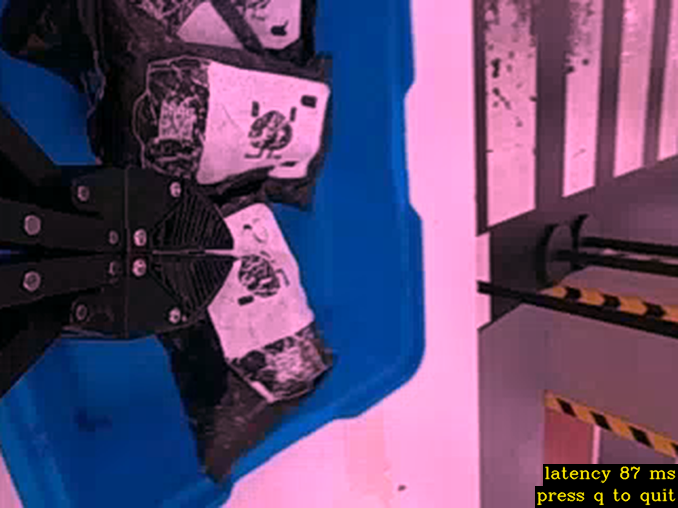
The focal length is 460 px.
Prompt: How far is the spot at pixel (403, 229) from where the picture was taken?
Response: 0.307 metres

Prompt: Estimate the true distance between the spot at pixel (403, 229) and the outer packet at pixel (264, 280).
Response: 0.126 metres

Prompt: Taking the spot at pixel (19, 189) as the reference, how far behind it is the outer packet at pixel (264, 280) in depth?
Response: 0.083 metres

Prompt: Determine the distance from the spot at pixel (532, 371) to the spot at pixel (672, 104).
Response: 2.583 metres

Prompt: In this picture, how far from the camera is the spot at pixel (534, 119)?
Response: 1.995 metres

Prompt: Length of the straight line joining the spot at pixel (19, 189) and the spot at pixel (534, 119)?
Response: 2.184 metres

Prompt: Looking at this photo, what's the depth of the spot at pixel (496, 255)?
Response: 1.964 metres

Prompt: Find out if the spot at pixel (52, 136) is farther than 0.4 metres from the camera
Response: no

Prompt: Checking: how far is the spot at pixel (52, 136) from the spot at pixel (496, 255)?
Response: 1.919 metres

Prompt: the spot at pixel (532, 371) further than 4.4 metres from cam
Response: no

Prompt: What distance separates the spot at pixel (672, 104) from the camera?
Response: 3.337 metres

